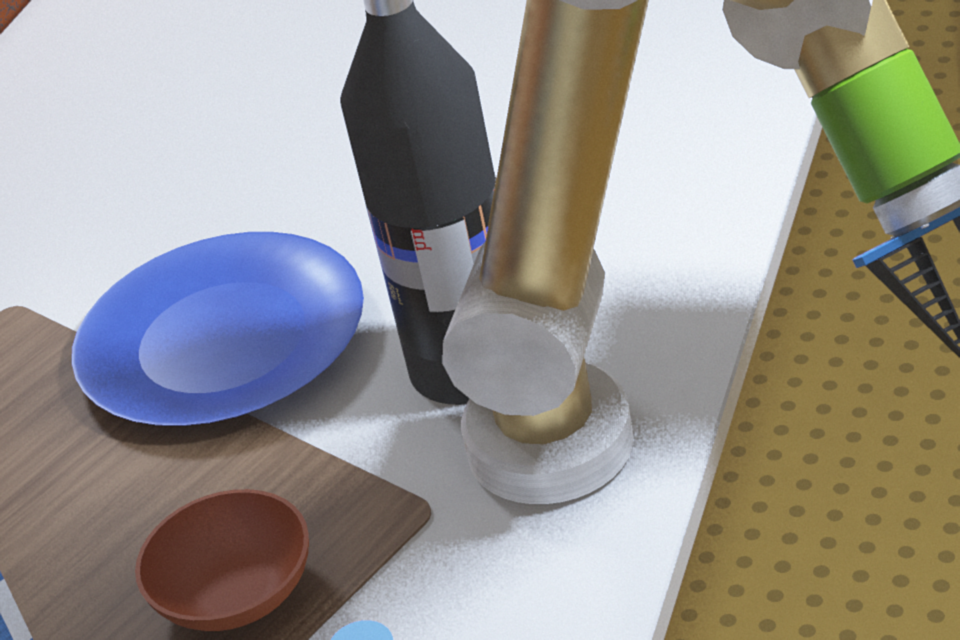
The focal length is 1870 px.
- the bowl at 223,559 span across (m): 0.11
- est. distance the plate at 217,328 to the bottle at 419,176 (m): 0.29
